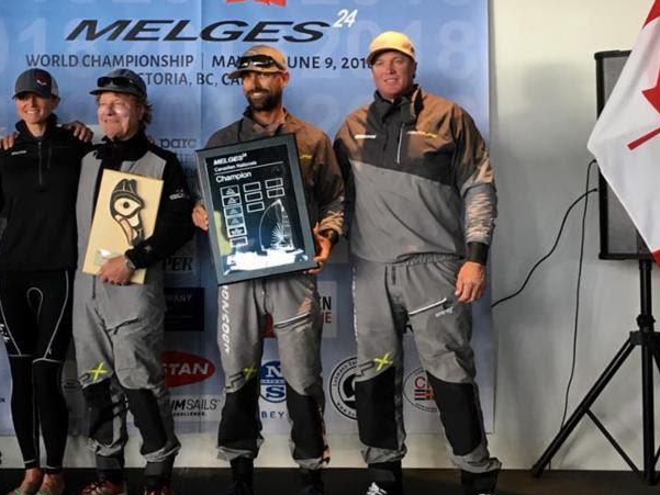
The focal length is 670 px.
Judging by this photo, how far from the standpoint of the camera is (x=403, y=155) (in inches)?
99.1

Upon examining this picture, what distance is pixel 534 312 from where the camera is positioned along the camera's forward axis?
3.20 metres

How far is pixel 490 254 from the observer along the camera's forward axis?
10.4 ft

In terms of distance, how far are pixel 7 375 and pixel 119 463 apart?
0.83 m

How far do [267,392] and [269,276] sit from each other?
0.90 m

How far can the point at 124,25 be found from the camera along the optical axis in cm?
314

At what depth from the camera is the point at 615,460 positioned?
317 cm

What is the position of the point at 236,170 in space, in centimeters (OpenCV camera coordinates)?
(-35, -29, 250)

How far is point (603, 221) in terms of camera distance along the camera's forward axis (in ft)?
9.45

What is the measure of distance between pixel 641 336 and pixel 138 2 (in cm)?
271

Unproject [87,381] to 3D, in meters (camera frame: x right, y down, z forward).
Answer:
(-0.94, 0.52, 2.57)

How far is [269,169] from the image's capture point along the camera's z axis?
8.14ft

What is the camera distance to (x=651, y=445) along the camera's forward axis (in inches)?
114

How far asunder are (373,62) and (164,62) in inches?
42.9

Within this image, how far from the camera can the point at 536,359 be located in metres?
3.20

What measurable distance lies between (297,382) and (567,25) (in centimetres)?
212

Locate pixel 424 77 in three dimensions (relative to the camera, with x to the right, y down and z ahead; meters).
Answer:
(0.44, -0.79, 3.15)

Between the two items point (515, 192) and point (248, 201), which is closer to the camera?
point (248, 201)

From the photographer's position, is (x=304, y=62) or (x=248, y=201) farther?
(x=304, y=62)

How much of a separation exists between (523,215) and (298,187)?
1.27m
